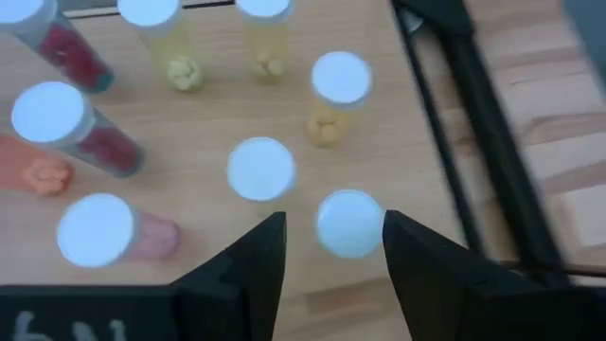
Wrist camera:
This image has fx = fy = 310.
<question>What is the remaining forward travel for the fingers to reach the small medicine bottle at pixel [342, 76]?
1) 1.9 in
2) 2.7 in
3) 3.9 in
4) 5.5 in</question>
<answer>1)</answer>
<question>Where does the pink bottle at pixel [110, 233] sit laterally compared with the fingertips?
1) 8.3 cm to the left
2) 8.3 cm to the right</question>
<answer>1)</answer>
